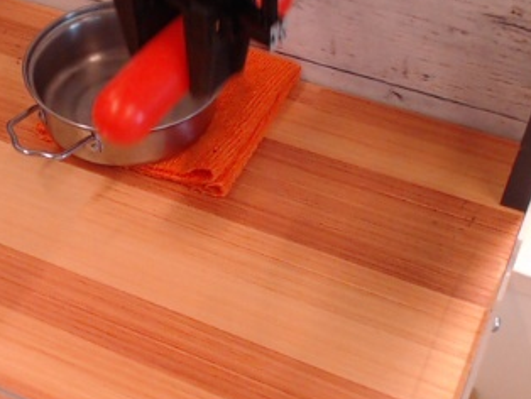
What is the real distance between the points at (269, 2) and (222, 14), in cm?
2.1
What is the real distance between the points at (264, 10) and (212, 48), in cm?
2.8
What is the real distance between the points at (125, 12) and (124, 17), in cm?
0.4
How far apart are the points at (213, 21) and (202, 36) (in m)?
0.010
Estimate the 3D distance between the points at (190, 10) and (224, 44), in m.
0.019
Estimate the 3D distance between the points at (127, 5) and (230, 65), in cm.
4.9
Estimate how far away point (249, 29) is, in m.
0.390
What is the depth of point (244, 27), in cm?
39.2
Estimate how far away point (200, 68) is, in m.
0.413
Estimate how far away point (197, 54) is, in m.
0.409
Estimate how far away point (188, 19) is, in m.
0.400
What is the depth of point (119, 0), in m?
0.429
